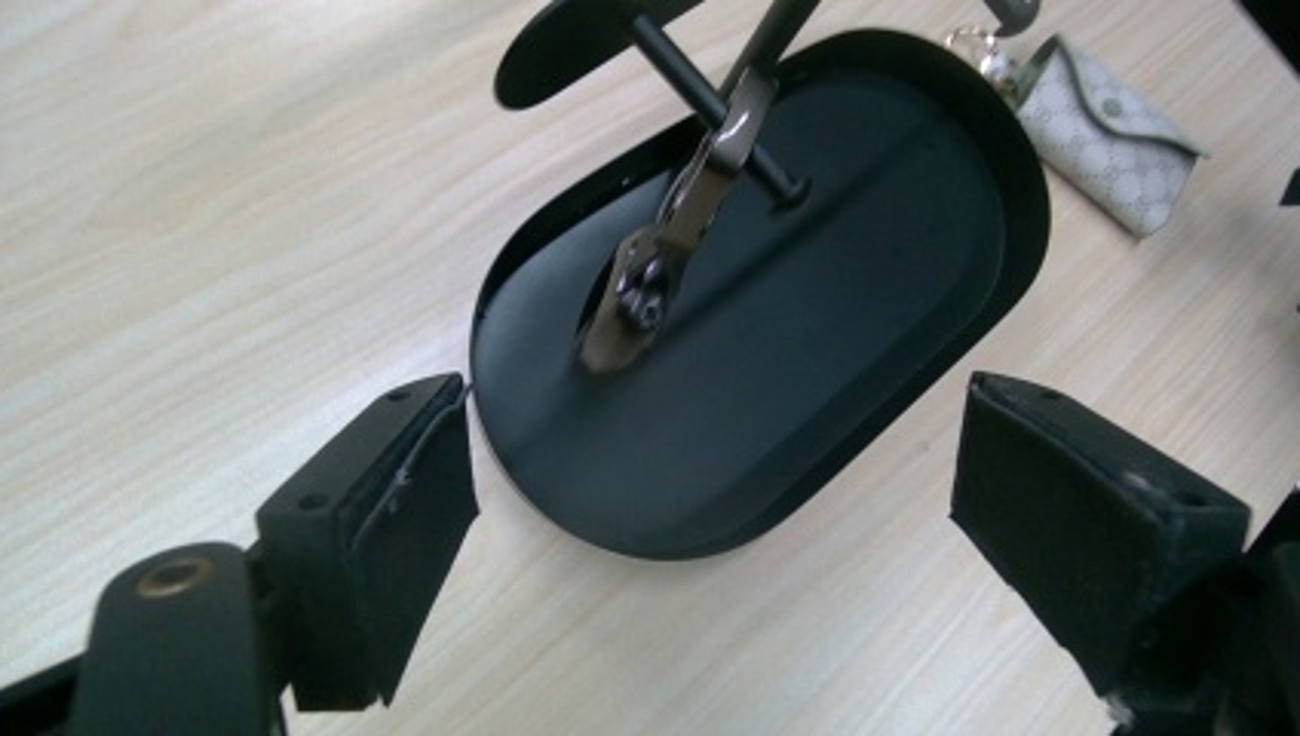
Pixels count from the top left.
Q: Can you tell whether the key pouch at (1102, 136) is broader than 12 centimeters? Answer yes or no.
A: no
Q: What is the longest measurement of the key pouch at (1102, 136)? (in centimetres) Digits only.
A: 10.6
Q: How far does the camera sit from the key pouch at (1102, 136)? (in centimetres) Digits only.
A: 34.3
